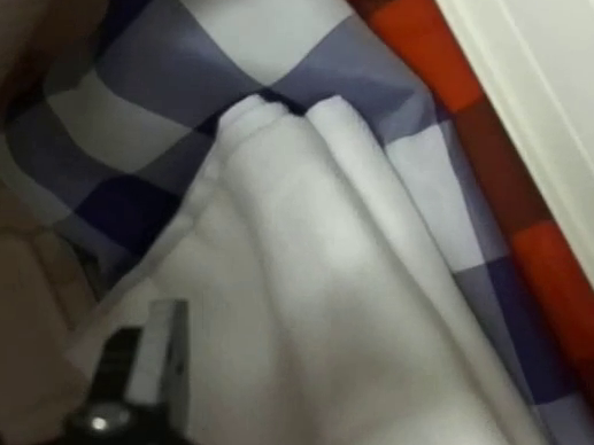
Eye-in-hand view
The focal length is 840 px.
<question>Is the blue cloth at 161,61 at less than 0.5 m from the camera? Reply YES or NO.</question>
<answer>YES.</answer>
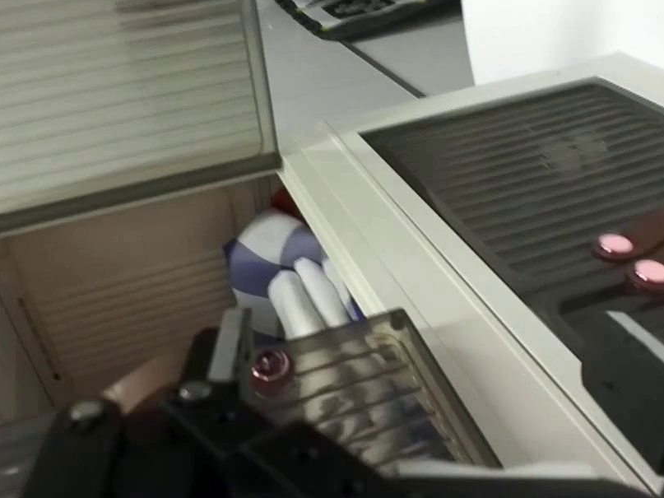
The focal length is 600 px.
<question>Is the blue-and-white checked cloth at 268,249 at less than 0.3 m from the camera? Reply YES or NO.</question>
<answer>NO.</answer>
